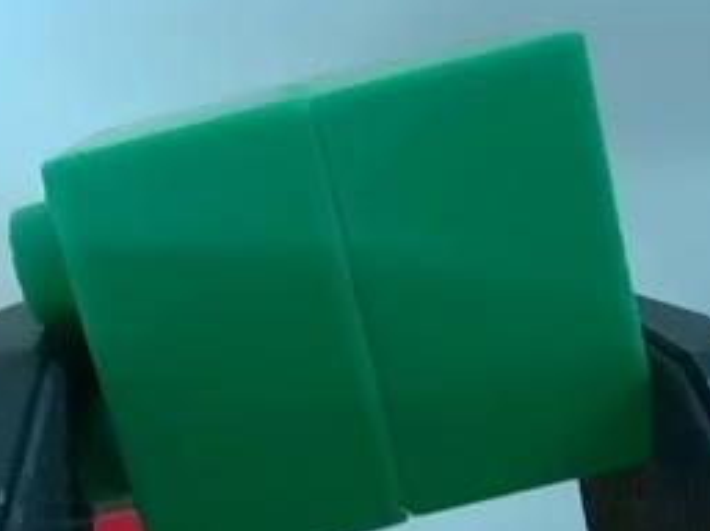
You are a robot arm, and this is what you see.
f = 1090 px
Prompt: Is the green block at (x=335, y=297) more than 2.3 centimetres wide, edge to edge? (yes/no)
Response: yes

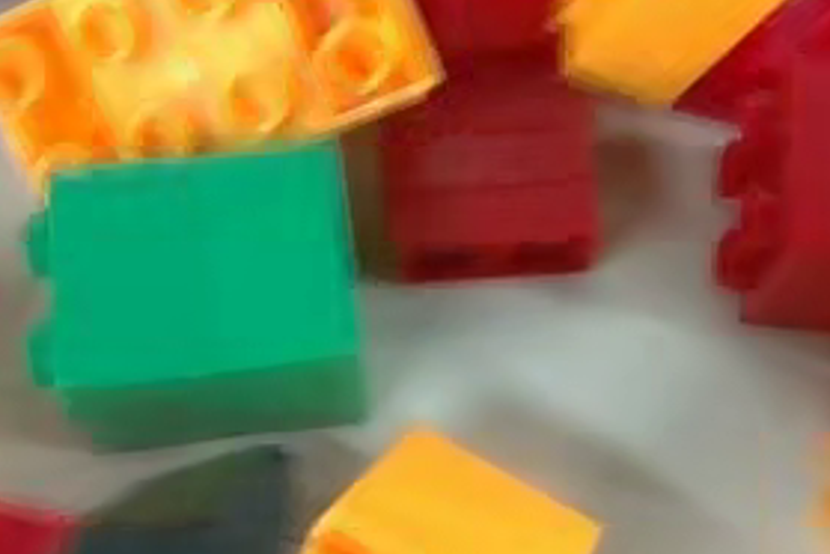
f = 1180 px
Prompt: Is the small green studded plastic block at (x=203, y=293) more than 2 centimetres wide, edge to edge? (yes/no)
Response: yes

